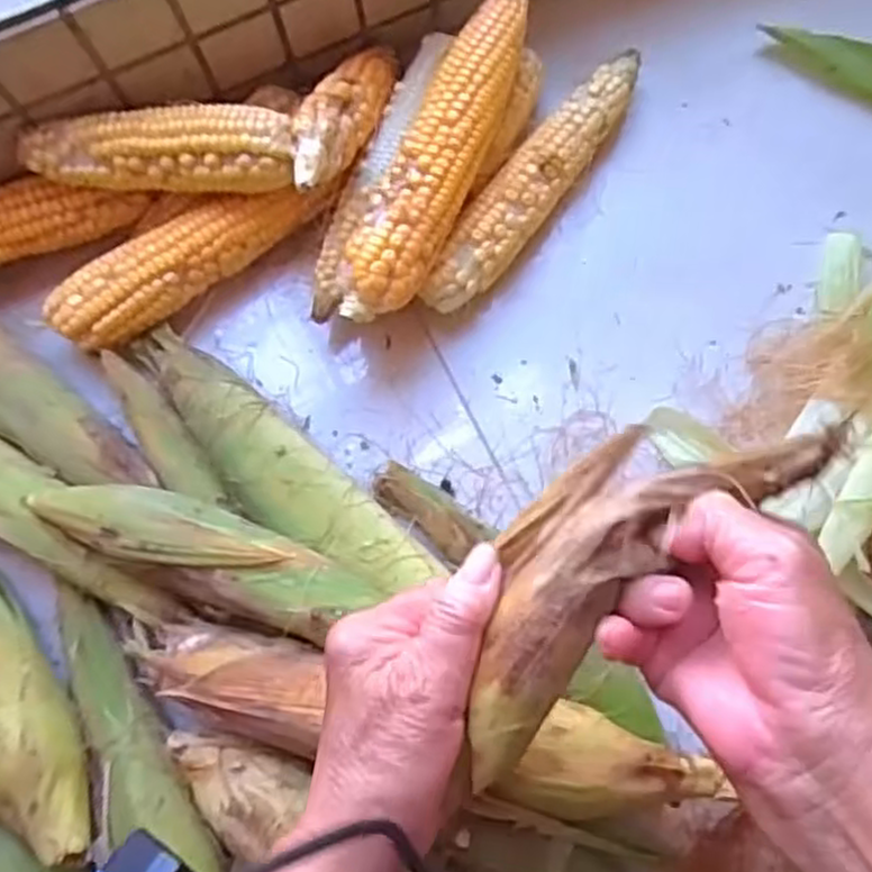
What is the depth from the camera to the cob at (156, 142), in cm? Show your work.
Edge pixels: (17, 147), (293, 147)
Physical size across the view ≈ 15.5 cm
Size in pixels = 293 - 17 = 276 px
Focal length ≈ 820 px
Depth = focal length × physical size / size in pixels = 820 × 15.5 / 276 = 46.1 cm
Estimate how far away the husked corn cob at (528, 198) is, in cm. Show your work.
Edge pixels: (637, 51), (431, 308)
Physical size across the view ≈ 20.6 cm
Size in pixels = √((637 - 431)² + (308 - 51)²) = 329 px
Depth = focal length × physical size / size in pixels = 820 × 20.6 / 329 = 51.3 cm
